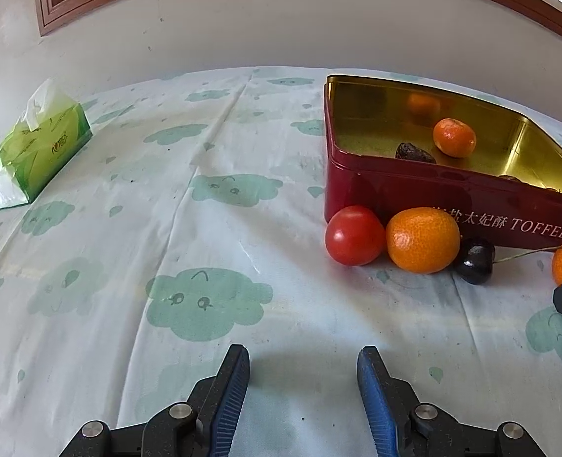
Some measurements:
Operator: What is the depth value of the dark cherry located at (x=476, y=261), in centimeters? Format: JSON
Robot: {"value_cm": 14}
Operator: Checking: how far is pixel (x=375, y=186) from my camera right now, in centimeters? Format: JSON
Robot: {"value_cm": 16}
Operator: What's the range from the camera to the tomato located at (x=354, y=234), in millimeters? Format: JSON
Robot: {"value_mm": 148}
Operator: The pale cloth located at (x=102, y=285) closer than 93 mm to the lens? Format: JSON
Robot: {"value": false}
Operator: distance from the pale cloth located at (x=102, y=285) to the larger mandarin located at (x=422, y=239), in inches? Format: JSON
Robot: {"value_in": 7}
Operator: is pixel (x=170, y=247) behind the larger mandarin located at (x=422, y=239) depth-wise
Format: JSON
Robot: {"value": true}
